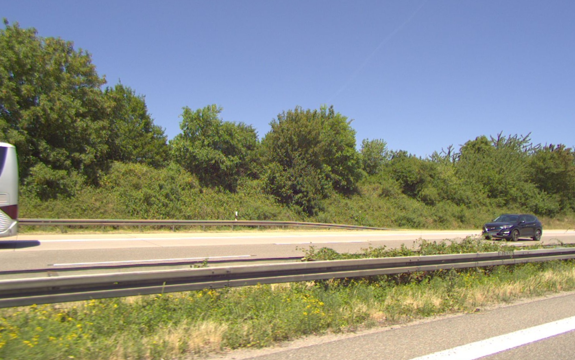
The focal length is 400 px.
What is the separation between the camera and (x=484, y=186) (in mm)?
53235

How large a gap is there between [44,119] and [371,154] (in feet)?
183

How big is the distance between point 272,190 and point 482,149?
4033 centimetres

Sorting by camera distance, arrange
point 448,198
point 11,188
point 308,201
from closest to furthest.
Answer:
point 11,188 → point 308,201 → point 448,198

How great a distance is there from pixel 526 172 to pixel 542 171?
2.05 m

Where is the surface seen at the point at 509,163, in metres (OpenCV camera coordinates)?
(30.60, -2.06, 57.49)

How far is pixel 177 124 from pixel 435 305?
28981 millimetres

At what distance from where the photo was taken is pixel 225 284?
5.40 metres

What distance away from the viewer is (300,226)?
94.8 ft

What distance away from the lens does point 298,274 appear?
6094 mm

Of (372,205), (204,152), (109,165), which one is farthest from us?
(372,205)

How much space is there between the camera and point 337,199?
1465 inches

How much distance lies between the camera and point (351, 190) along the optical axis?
4043cm

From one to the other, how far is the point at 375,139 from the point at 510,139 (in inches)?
893

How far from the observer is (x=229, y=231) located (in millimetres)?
23477

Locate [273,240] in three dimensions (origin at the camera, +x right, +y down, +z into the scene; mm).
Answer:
(-681, 2671, 18241)

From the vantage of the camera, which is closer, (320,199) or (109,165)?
(109,165)

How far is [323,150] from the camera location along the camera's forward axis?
39.1 m

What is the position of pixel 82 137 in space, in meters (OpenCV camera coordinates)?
(-13.84, -2.75, 26.49)

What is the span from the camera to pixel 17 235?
43.3 feet

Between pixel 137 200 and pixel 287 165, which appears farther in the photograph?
pixel 287 165

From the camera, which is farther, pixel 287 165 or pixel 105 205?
pixel 287 165

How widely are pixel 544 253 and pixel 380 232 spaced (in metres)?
15.9
